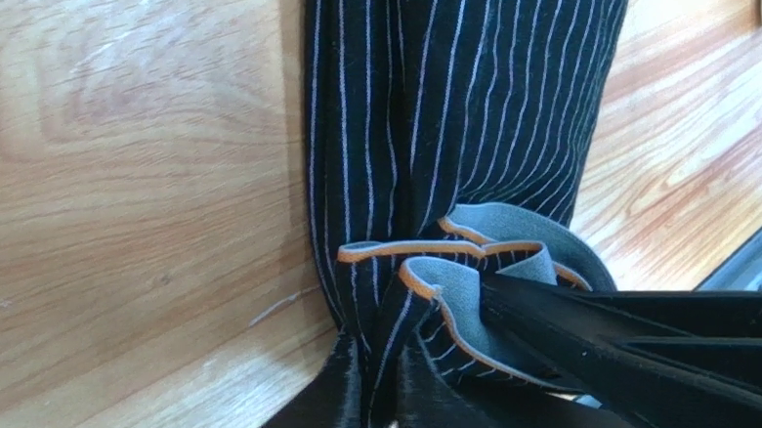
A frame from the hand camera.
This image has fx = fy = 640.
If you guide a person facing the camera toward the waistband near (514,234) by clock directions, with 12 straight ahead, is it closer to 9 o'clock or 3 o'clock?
9 o'clock.

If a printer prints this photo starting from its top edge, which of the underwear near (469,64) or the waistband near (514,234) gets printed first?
The underwear.

